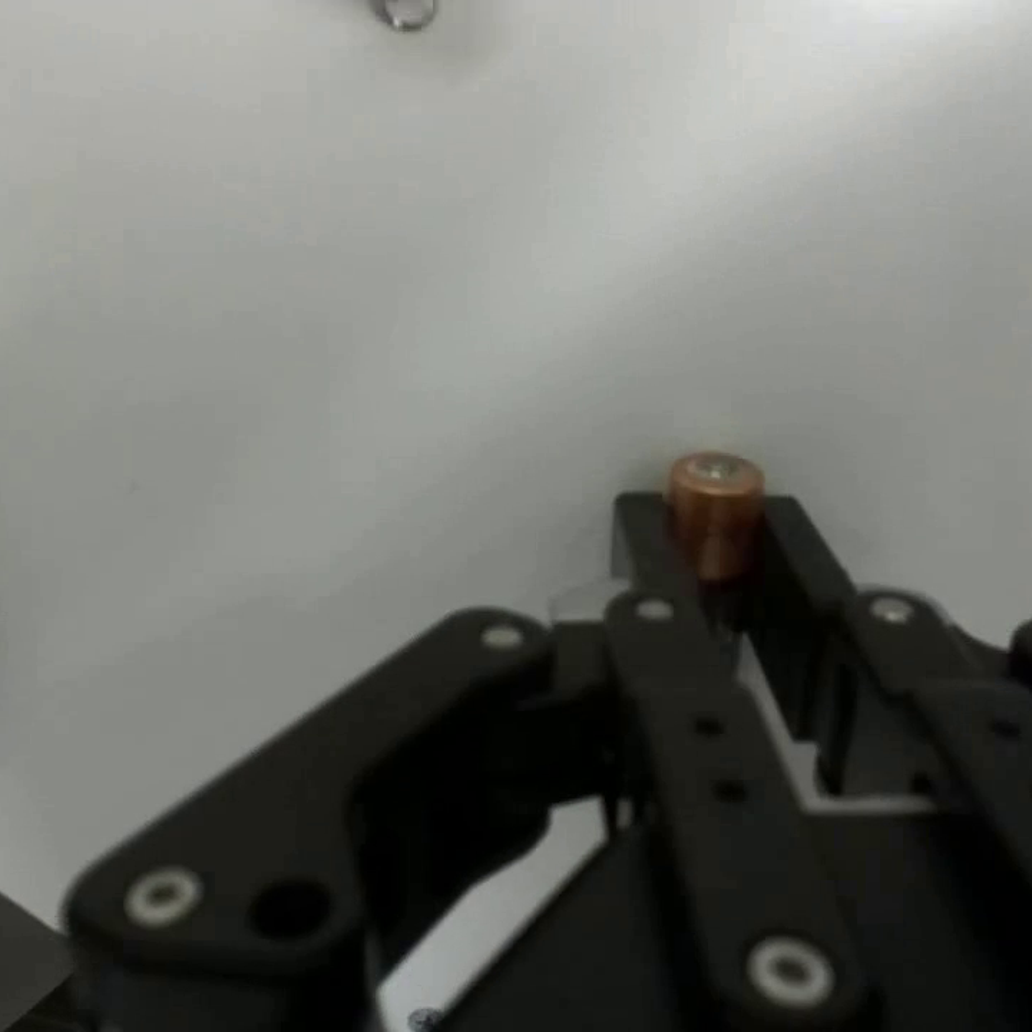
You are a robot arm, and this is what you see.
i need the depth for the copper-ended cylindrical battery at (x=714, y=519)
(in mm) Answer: 153 millimeters
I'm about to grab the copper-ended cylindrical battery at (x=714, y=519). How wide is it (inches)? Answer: 0.5 inches
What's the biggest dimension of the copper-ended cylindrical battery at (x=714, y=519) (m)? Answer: 0.019 meters
